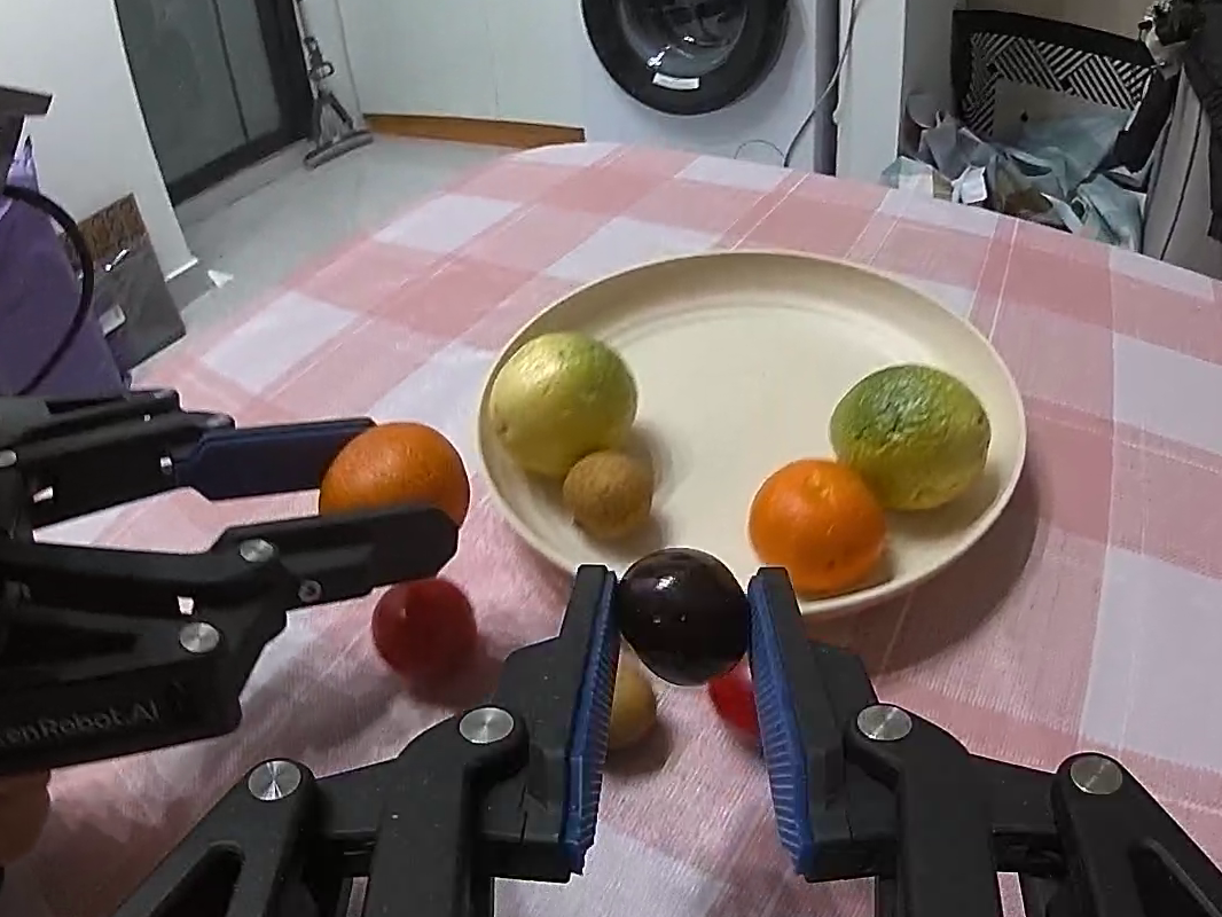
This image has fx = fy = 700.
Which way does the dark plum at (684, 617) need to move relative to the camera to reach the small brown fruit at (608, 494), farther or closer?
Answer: farther
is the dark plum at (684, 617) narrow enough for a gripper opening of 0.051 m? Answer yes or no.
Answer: yes
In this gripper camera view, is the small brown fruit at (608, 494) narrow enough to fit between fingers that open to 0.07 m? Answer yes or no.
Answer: yes
